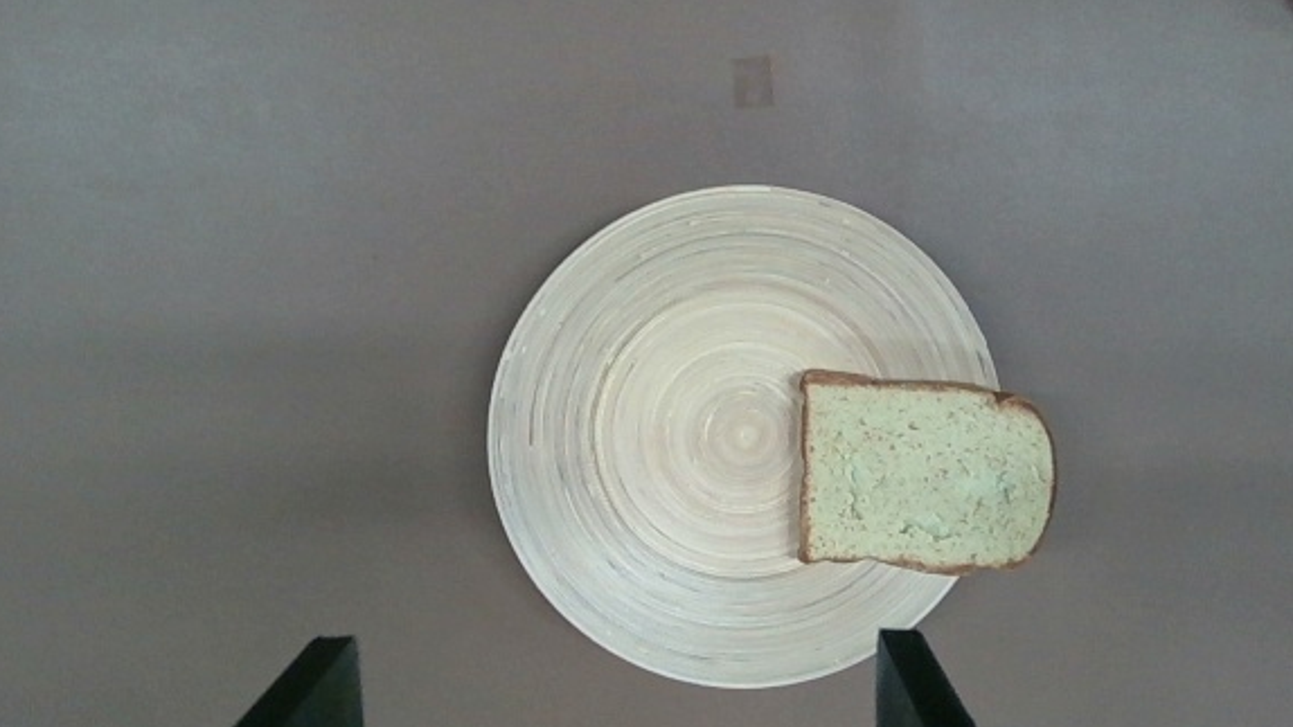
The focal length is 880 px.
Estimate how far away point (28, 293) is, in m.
0.528
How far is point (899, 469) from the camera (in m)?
0.501
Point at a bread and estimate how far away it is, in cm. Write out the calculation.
Pixel: (929, 478)
Edge pixels: (804, 465), (1053, 487)
Span in the image = √((1053 - 804)² + (487 - 465)²) = 250 px
Physical span ≈ 13.8 cm
Depth = focal length × physical span / span in the image = 880 × 13.8 / 250 = 48.6 cm
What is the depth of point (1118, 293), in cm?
53.4
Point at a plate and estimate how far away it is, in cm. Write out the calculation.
Pixel: (643, 440)
Edge pixels: (683, 678), (785, 189)
Span in the image = √((785 - 683)² + (678 - 189)²) = 500 px
Physical span ≈ 29.7 cm
Depth = focal length × physical span / span in the image = 880 × 29.7 / 500 = 52.3 cm
